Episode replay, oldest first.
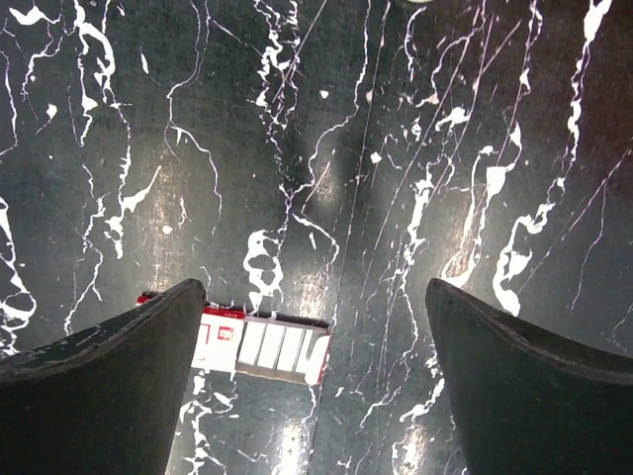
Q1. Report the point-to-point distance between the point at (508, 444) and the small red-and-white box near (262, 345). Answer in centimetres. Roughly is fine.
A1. 19

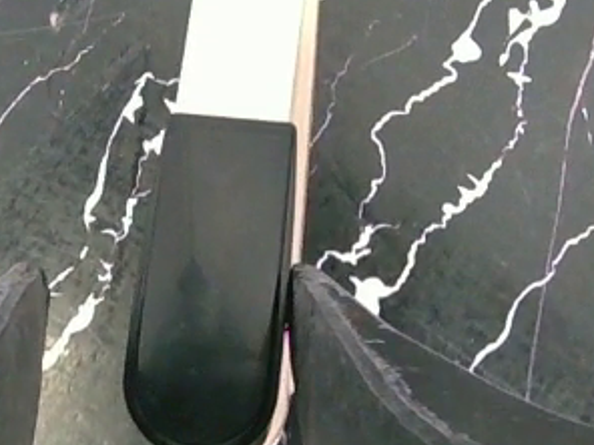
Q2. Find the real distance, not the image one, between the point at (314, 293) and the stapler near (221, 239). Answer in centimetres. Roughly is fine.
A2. 2

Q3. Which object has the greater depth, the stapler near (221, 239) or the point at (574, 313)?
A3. point at (574, 313)

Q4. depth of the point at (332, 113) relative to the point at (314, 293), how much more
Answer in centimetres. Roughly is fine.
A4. 8

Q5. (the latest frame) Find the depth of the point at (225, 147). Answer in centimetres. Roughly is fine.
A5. 15

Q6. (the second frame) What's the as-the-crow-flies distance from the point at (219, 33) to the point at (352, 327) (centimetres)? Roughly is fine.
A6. 7

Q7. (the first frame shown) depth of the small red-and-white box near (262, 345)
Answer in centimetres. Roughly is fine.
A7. 26

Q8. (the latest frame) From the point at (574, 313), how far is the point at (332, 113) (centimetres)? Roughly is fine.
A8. 8

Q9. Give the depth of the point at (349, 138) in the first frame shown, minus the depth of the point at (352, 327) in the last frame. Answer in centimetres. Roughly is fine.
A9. 12

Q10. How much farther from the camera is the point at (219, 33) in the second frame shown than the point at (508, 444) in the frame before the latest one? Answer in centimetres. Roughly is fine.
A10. 7

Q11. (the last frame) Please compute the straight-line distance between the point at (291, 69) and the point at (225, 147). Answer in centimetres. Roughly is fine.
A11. 2

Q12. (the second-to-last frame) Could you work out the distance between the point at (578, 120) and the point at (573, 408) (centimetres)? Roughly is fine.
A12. 24

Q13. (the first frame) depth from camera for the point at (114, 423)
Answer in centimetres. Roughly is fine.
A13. 8

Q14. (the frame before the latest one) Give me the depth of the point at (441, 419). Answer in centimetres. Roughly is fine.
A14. 29

